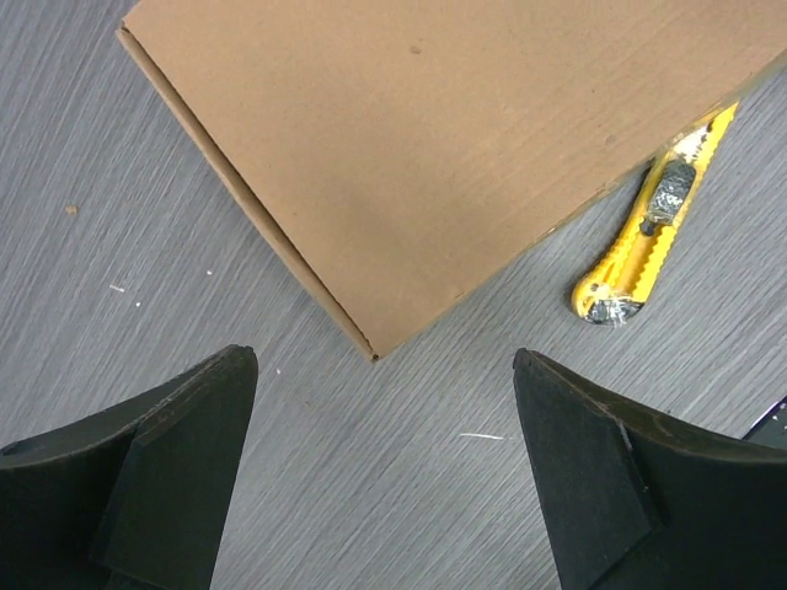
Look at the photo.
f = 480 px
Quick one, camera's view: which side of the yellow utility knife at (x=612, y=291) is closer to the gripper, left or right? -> left
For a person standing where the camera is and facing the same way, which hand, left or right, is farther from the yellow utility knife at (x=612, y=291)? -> left
